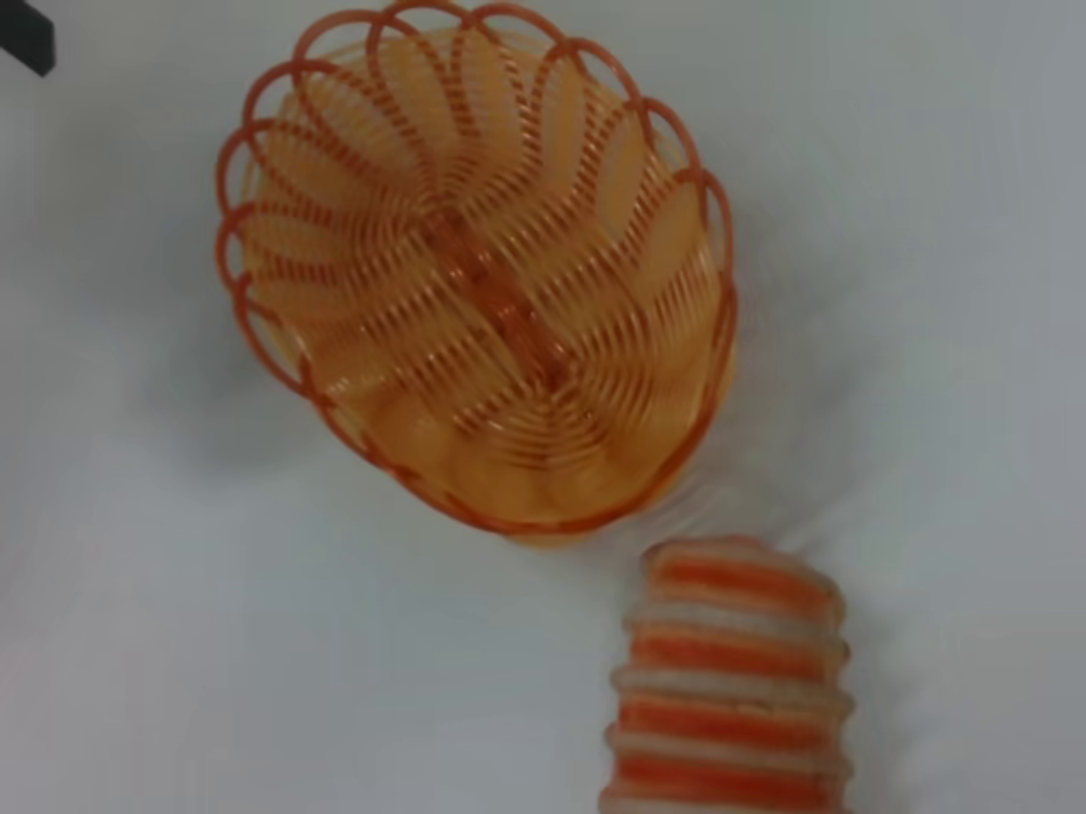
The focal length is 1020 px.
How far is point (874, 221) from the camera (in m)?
0.324
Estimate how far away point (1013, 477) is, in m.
0.291
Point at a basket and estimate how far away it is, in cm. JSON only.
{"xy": [472, 250], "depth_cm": 32.7}
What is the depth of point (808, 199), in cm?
33.0
